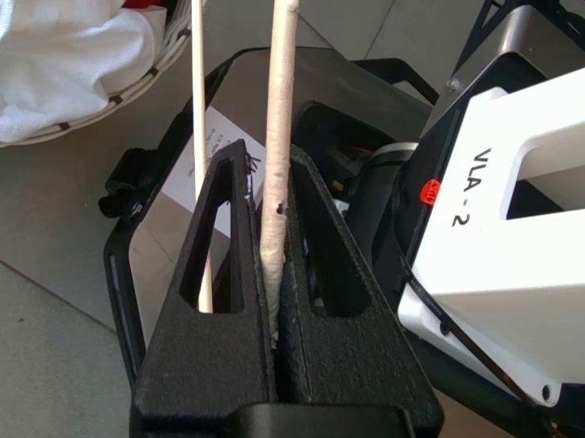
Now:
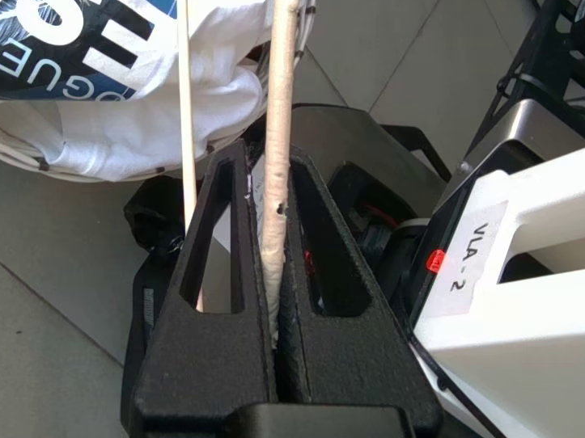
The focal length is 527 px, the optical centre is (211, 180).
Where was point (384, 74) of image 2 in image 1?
[378, 15]
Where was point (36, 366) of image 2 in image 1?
[44, 351]
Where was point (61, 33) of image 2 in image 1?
out of view
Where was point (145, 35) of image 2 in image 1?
out of view
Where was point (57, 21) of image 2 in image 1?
out of view
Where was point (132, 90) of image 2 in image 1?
out of view
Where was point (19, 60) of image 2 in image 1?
out of view
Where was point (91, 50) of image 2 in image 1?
out of view
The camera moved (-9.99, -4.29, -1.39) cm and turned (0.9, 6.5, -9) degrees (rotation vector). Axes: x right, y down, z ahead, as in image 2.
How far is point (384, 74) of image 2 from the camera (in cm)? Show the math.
Match in image 1: (378, 15)
Lens distortion: small
With the camera's turn undone = (378, 15) rotated by (-0.9, -6.5, 9) degrees = (336, 51)
Parallax in x = 336 - 384 = -48 px
Pixels from centre = 336 - 211 = 125 px
Depth = (focal length × move right - pixels from centre × move ahead) / parallax = (527 × (-9.99) - 125 × (-1.39)) / (-48) = (-5264.73 - (-173.75)) / (-48) = -5090.98 / (-48) = 106.1 cm
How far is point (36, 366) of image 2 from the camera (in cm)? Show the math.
Match in image 1: (44, 351)
Lens distortion: small
With the camera's turn undone = (44, 351) rotated by (-0.9, -6.5, 9) degrees = (-53, 334)
Parallax in x = -53 - 36 = -89 px
Pixels from centre = -53 - 211 = -264 px
Depth = (focal length × move right - pixels from centre × move ahead) / parallax = (527 × (-9.99) - (-264) × (-1.39)) / (-89) = (-5264.73 - 366.96) / (-89) = -5631.69 / (-89) = 63.3 cm
